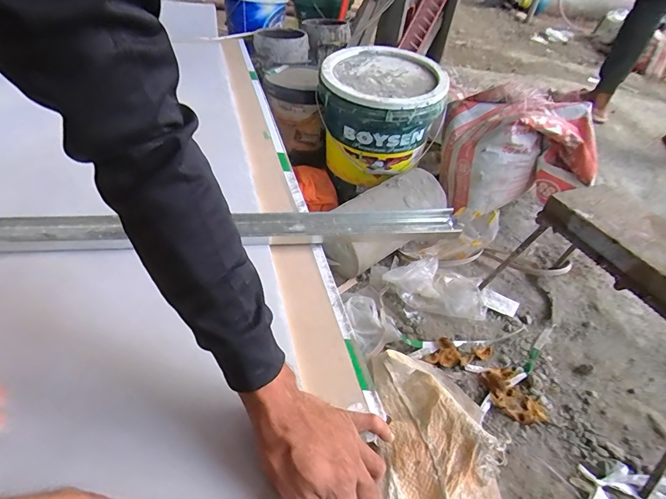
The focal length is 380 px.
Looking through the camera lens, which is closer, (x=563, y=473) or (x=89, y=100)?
(x=89, y=100)

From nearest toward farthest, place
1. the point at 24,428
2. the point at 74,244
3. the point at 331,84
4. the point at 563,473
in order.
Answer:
the point at 24,428 < the point at 74,244 < the point at 563,473 < the point at 331,84

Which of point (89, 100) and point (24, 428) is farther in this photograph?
point (24, 428)

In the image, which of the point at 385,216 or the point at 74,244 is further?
the point at 385,216

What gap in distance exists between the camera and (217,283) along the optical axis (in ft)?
0.931

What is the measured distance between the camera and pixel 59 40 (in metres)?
0.181

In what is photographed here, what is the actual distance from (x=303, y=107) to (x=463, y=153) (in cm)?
42.7

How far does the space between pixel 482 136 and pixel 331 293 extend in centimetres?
60.4

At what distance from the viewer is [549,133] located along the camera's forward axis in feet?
2.785

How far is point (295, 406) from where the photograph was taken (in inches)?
12.86

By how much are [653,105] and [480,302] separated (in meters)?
2.180

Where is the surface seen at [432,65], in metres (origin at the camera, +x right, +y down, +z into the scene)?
(0.241, -0.447, 0.914)

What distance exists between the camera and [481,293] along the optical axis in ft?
2.732

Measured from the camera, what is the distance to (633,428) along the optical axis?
623 millimetres

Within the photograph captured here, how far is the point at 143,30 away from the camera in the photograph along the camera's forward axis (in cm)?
21.8

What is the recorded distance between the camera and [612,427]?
2.048 feet

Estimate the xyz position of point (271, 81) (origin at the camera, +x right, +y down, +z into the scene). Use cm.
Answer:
(-17.1, -47.1, 105.4)

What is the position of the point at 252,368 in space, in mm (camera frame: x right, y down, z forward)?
(-65, 95, 301)

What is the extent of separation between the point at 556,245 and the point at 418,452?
2.546 ft

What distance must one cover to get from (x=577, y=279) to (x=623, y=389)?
0.271 meters

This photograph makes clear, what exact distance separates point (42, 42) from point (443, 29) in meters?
1.408

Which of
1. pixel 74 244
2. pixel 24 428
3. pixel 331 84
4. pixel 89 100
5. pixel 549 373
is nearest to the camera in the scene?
pixel 89 100

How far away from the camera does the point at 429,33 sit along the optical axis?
4.498 feet
